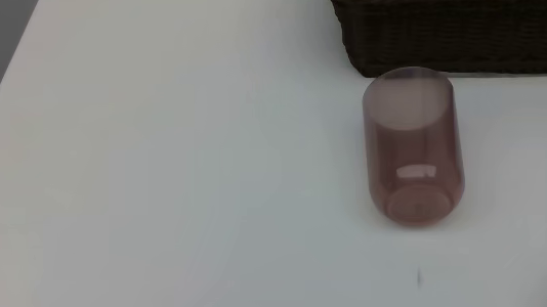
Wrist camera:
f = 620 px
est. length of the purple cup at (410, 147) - 11.2 centimeters
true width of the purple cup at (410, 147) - 6.1 centimeters
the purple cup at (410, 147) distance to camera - 39.6 centimeters
